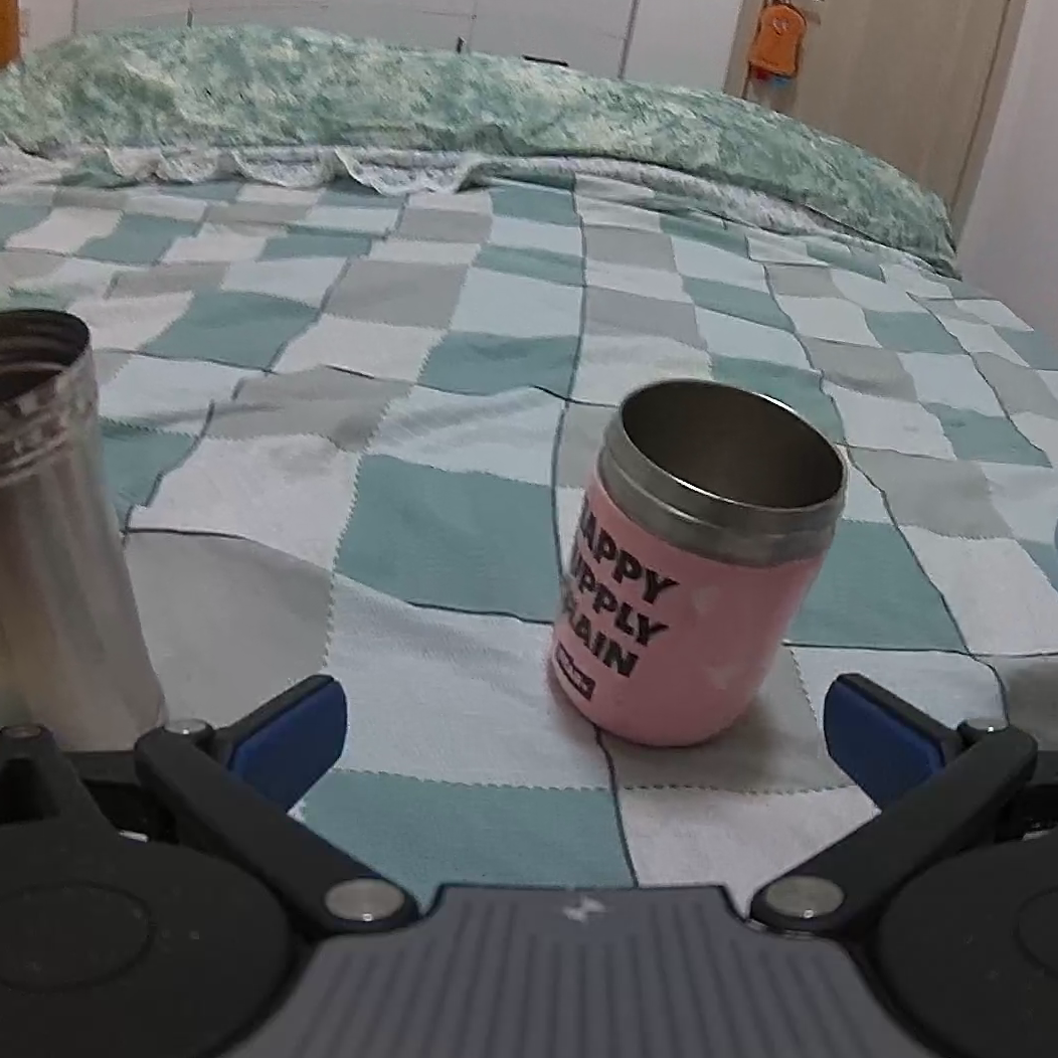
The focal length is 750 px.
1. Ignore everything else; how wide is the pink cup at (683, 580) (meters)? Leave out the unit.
0.077
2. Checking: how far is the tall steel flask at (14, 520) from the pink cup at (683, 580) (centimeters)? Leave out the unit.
18.3
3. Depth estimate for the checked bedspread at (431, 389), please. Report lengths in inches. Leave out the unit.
18.0
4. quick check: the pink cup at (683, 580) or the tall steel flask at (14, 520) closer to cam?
tall steel flask
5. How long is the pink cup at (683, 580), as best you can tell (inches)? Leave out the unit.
5.2
